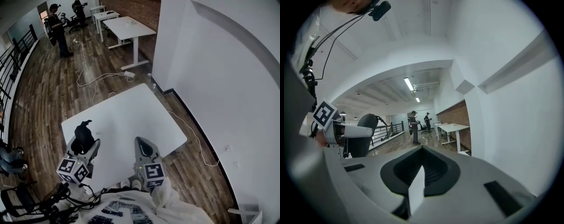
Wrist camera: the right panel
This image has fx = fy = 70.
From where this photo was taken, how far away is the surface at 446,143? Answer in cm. 216.9 centimetres.
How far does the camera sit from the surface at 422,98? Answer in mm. 5556 millimetres.
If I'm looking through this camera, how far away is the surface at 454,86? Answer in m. 1.250 metres.
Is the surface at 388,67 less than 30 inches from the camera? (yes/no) No.
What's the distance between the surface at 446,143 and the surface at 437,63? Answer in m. 2.412 metres.
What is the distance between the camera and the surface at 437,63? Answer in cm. 108.3 centimetres.
